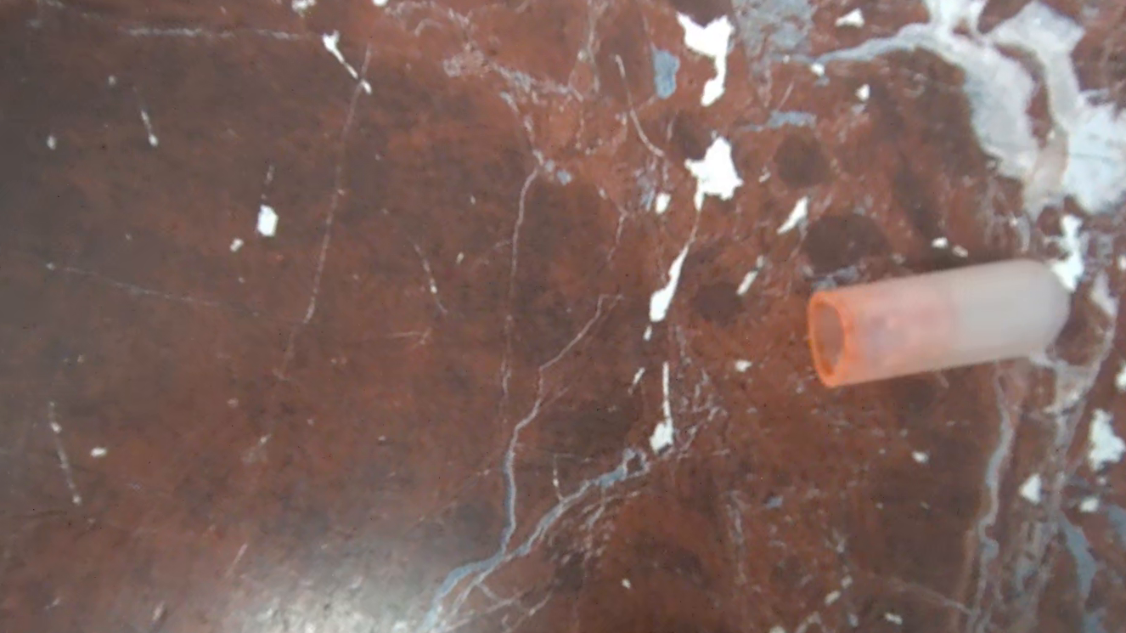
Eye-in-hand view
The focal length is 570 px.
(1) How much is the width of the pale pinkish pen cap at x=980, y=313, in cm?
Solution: My estimate is 1.6 cm.
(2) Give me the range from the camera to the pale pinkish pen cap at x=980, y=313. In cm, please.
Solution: Its depth is about 9.9 cm.
